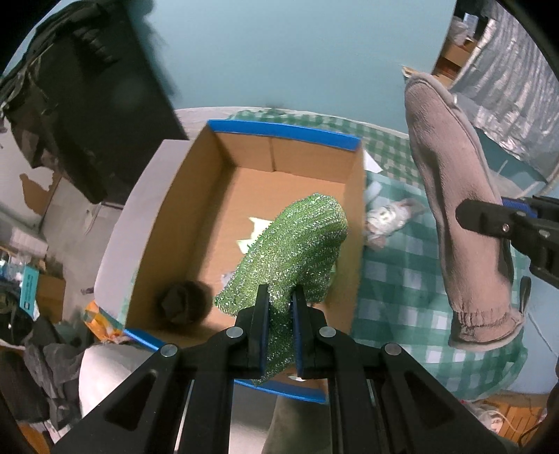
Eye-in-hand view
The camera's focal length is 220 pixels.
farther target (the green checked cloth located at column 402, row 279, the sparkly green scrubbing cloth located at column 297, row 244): the green checked cloth
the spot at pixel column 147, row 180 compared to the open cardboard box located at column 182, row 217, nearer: the open cardboard box located at column 182, row 217
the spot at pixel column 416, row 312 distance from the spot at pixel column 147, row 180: 55.1 centimeters
